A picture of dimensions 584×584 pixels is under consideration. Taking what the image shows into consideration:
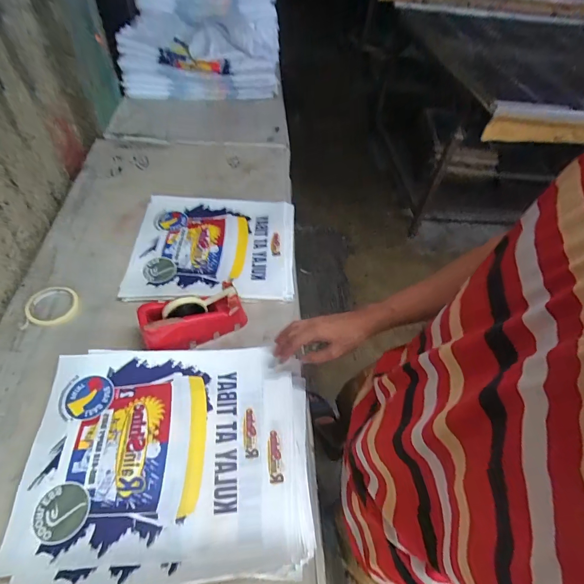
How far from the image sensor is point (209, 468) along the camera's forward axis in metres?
0.542

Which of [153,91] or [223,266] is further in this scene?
[153,91]

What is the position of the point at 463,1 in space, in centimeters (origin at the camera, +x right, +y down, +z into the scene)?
(99.4, -168.1, 199.4)

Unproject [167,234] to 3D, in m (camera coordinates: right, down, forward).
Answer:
(-0.325, -0.149, 0.895)

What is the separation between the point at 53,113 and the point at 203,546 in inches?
49.13

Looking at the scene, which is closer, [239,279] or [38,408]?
[38,408]

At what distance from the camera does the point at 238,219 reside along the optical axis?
92.2cm

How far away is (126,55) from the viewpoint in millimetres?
1400

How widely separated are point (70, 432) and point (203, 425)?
21.4cm

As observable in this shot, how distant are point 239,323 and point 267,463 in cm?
28.1

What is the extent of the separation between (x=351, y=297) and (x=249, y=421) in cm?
115.8

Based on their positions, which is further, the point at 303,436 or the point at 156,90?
the point at 156,90

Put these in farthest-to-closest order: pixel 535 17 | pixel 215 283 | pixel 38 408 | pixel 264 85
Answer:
pixel 535 17, pixel 264 85, pixel 215 283, pixel 38 408

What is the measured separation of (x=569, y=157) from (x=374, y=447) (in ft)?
8.300

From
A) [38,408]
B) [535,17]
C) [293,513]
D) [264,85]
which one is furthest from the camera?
[535,17]

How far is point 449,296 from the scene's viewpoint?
53.6 centimetres

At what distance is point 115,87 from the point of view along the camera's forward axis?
138.6cm

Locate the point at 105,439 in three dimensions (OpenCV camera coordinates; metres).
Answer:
(-0.302, 0.239, 0.558)

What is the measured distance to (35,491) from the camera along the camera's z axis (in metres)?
0.510

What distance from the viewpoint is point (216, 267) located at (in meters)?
0.828

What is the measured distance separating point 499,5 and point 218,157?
7.070 ft

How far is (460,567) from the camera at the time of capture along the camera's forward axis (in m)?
0.298

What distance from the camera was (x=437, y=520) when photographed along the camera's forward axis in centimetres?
33.4
